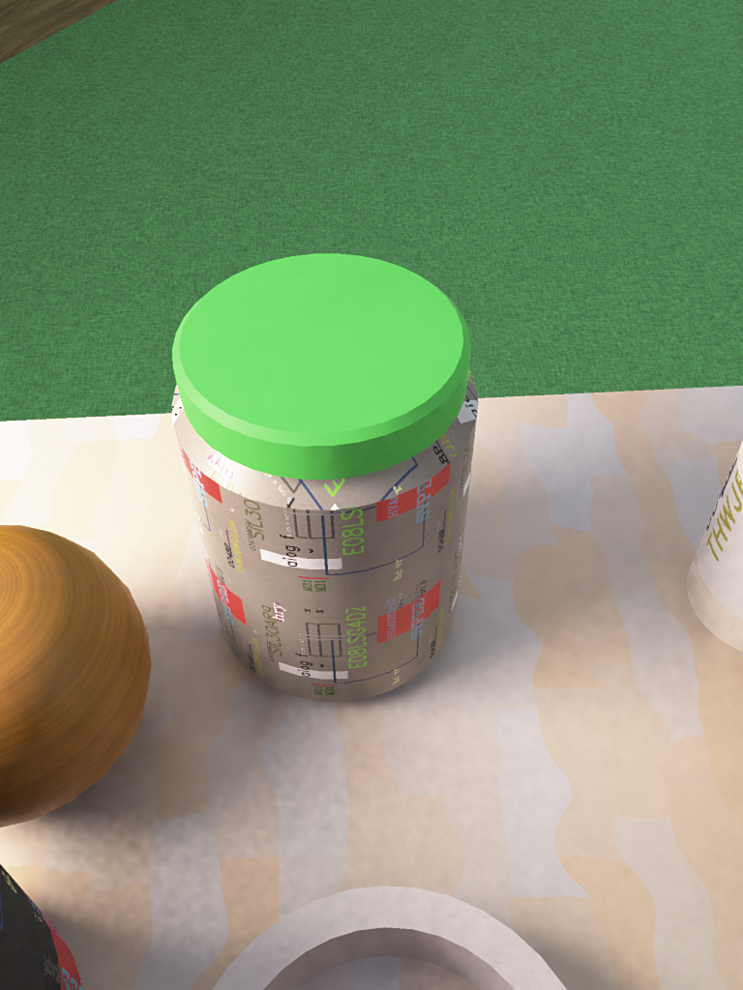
Input: Along the viewing direction, how far away is the jar @ (328, 468)?
Output: Around 20.7cm.
Input: Which of these is closer to the viewer: the spot at pixel (371, 308) or the spot at pixel (626, 48)?
Output: The spot at pixel (371, 308).
Input: The spot at pixel (133, 287) or the spot at pixel (352, 279): which one is farther away from the camera?
Output: The spot at pixel (133, 287).
Input: Please tell me whether the spot at pixel (440, 329) or the spot at pixel (569, 590) is farther from the camera.
Output: The spot at pixel (569, 590).
Input: What's the 3D distance the spot at pixel (371, 308) to the jar @ (328, 468)?
Output: Around 4.9cm.
Input: Kindly provide the distance between the spot at pixel (352, 279) and the spot at pixel (440, 329).
Output: Around 3.0cm.
Input: If I'm looking through this camera, how far away is the spot at pixel (527, 59)?
Output: Around 266.8cm.
